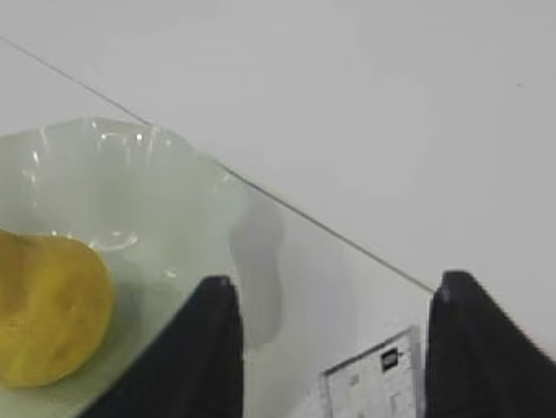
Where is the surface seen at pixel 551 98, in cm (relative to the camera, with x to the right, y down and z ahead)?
(17.1, -6.8, 48.7)

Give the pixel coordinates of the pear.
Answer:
(22,297)

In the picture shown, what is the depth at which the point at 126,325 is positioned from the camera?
425 mm

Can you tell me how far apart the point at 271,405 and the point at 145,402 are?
29.7cm

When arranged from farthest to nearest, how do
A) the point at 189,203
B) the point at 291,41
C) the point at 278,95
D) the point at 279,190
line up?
the point at 291,41 > the point at 278,95 > the point at 279,190 > the point at 189,203

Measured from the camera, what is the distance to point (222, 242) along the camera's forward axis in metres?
0.390

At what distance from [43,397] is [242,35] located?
1.048ft

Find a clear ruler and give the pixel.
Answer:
(374, 413)

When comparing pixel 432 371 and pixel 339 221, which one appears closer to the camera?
pixel 432 371

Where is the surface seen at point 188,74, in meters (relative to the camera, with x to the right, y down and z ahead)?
(-0.066, -0.099, 0.590)

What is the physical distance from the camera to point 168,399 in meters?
0.086

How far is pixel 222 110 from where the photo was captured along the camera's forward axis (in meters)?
0.547

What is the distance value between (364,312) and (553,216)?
11.4cm

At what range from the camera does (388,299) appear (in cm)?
40.4

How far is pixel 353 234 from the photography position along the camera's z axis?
1.443 ft

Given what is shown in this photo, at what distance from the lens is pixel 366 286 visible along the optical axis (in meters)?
0.413

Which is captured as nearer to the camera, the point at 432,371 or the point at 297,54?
the point at 432,371

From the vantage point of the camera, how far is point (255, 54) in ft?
1.937

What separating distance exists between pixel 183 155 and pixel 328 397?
0.877ft
